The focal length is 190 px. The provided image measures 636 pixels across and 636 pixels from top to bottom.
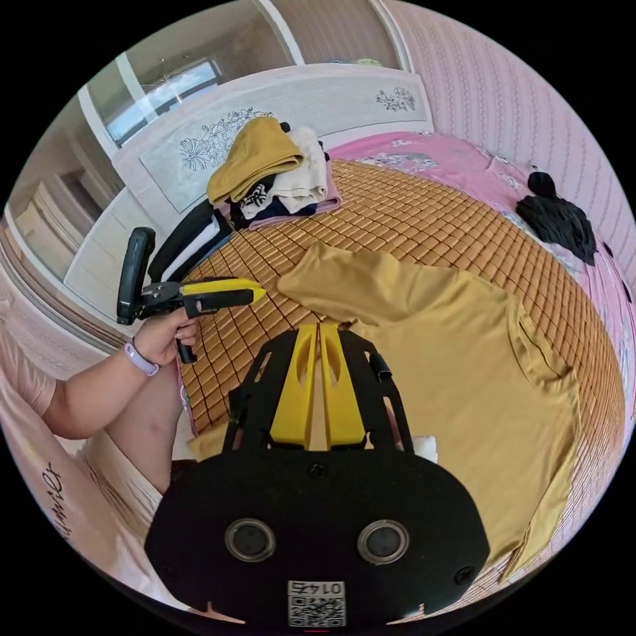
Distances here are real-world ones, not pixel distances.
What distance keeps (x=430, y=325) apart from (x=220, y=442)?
0.347m

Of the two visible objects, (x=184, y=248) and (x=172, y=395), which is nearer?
(x=172, y=395)

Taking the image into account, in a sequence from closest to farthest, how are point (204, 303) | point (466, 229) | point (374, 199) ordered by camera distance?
point (204, 303) < point (466, 229) < point (374, 199)

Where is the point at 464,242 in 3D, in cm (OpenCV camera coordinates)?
(28.6, -15.9, 27.8)

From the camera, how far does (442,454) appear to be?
15.6cm

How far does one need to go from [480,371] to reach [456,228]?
0.979 feet

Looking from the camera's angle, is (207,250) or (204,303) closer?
(204,303)

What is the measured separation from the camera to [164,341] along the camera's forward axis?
0.183m

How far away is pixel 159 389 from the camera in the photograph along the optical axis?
0.292m

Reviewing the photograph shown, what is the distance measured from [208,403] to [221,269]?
312mm

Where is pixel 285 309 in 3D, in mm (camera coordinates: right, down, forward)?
(-53, -24, 300)

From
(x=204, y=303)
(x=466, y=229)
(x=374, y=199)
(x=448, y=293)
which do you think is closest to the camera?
(x=204, y=303)

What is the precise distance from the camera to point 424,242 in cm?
29.6

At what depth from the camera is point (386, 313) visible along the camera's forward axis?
0.255 m

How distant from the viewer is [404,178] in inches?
17.07

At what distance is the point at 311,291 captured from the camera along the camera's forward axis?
305mm

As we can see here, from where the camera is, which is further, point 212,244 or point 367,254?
point 212,244

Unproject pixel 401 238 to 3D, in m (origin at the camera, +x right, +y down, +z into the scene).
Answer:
(0.158, -0.164, 0.315)

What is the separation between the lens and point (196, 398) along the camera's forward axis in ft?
0.885

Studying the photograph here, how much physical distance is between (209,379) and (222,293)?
0.581 ft

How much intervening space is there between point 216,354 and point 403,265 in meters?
0.355

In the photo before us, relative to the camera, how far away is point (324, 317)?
278mm

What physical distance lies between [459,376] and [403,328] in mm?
99
